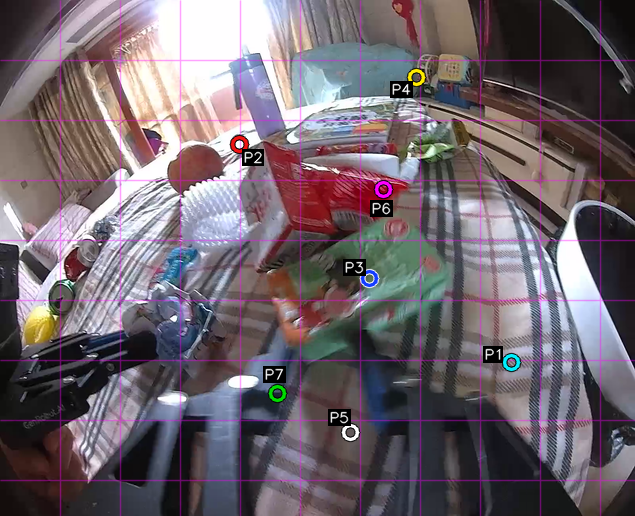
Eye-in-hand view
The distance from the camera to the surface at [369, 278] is 11.3cm.
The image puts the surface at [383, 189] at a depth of 15.7cm.
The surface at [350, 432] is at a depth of 9.6cm.
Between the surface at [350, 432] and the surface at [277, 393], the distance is 4.9cm.
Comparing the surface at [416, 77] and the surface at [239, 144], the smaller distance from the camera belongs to the surface at [239, 144].
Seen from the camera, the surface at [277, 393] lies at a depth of 7.5cm.
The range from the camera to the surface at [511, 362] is 9.2cm.
